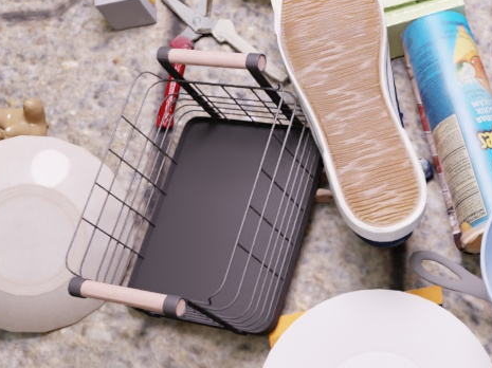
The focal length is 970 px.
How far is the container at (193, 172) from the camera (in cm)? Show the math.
Endpoints: (248, 54), (166, 318)
True span ≈ 25.3 cm
Span in pixels = √((248 − 166)² + (318 − 54)²) = 276 px
Depth = focal length × true span ÷ span in pixels = 970 × 25.3 ÷ 276 = 88.9 cm
